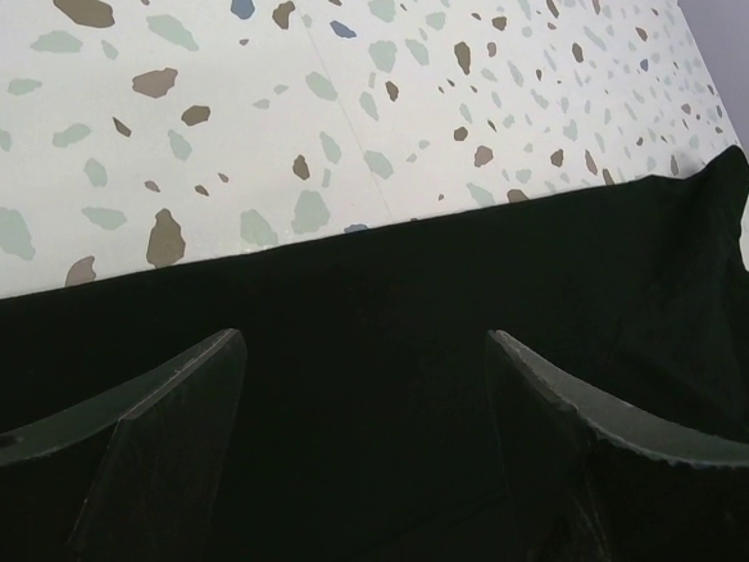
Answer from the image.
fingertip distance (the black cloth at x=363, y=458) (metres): 0.098
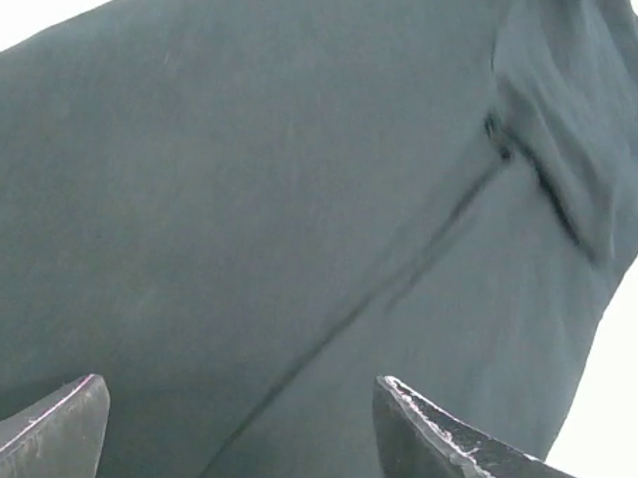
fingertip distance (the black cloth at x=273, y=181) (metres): 0.083
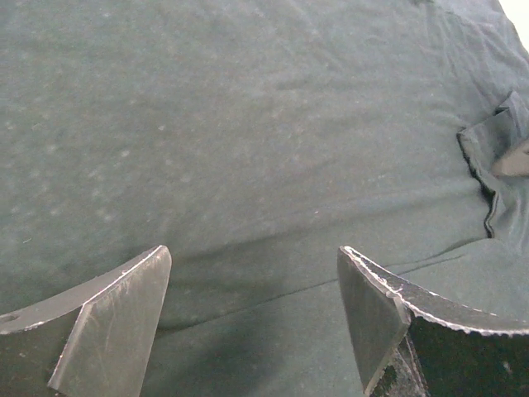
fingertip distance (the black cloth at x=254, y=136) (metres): 0.078
